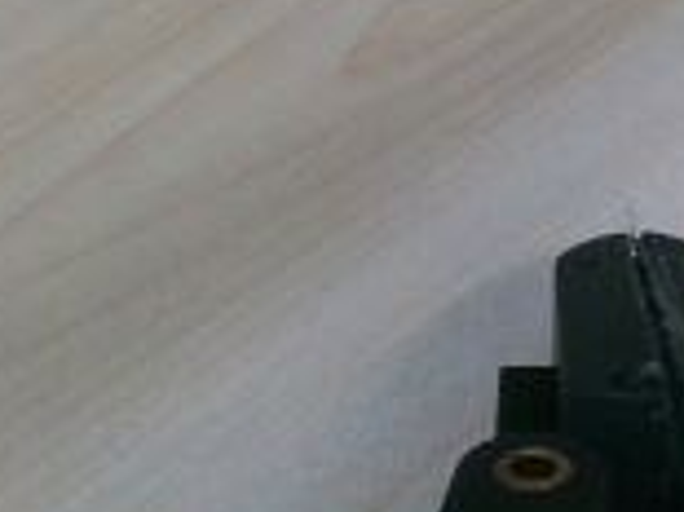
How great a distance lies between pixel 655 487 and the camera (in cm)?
7.4

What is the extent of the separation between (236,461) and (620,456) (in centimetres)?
5.7

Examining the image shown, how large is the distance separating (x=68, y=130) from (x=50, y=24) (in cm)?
1.9

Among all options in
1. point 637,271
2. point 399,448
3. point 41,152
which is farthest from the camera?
point 41,152

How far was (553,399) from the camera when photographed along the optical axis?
0.087 m

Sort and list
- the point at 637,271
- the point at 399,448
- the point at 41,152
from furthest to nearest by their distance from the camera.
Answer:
the point at 41,152 > the point at 399,448 > the point at 637,271

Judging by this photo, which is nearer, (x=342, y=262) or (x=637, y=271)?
(x=637, y=271)

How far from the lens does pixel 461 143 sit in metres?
0.127

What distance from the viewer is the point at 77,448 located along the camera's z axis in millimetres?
125

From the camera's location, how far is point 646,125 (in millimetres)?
122

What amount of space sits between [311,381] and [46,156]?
0.051 meters

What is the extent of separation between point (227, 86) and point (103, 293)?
0.033 meters

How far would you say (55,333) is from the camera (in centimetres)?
13.2

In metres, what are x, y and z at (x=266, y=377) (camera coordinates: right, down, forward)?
(-0.008, 0.015, 0.122)

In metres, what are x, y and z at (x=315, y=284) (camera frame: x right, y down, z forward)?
(-0.003, 0.004, 0.125)

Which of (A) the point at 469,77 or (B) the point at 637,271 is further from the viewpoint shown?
(A) the point at 469,77

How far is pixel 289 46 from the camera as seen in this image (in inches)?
5.49

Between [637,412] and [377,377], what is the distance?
4.8 centimetres

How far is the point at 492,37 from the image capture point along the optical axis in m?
0.132

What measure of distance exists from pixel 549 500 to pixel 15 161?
0.100 meters

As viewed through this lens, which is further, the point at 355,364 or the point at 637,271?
the point at 355,364

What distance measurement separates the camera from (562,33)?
13.0 cm

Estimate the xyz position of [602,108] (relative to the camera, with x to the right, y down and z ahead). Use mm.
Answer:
(35, -20, 124)
